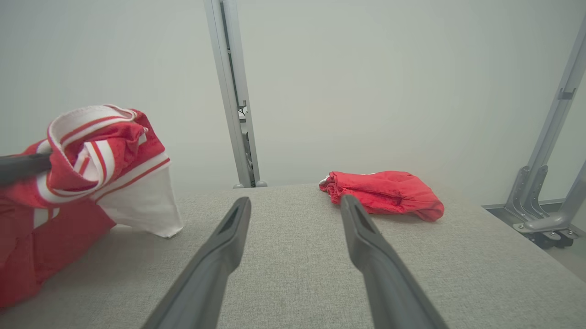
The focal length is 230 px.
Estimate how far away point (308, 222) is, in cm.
32.6
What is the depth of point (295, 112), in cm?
66.6
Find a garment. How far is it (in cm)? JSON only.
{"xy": [391, 192], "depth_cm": 31.4}
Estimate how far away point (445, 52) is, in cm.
60.2
